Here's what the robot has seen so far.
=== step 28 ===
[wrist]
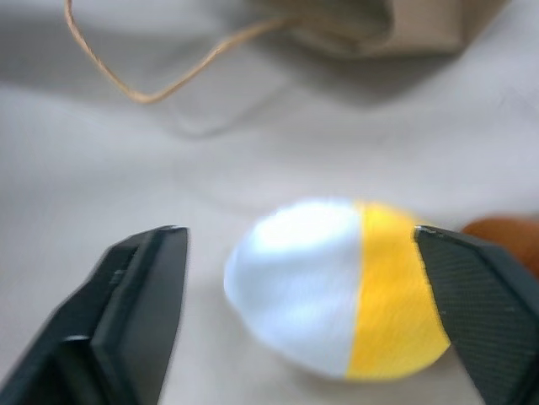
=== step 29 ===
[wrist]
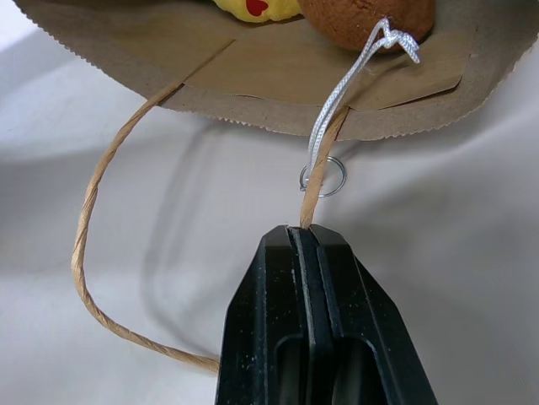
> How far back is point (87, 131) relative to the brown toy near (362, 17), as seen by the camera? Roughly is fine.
approximately 7 centimeters
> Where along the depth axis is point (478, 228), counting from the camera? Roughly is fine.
approximately 11 centimeters
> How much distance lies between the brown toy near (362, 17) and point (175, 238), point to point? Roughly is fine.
approximately 11 centimeters
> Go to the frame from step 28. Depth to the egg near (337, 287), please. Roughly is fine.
approximately 13 centimeters
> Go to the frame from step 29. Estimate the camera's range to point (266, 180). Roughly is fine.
approximately 14 centimeters
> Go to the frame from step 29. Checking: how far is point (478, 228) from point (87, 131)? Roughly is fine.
approximately 20 centimeters
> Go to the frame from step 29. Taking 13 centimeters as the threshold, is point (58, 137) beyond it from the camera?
yes
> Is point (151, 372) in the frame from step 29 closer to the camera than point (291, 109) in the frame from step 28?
yes
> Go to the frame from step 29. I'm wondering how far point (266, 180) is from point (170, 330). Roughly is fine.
approximately 7 centimeters
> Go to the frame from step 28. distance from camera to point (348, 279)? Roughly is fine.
approximately 13 centimeters
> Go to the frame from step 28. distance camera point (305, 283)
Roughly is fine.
approximately 13 centimeters
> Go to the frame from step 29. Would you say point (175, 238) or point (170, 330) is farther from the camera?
point (175, 238)
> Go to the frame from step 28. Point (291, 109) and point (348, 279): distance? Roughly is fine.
approximately 12 centimeters
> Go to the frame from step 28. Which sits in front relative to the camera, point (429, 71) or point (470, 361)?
point (470, 361)
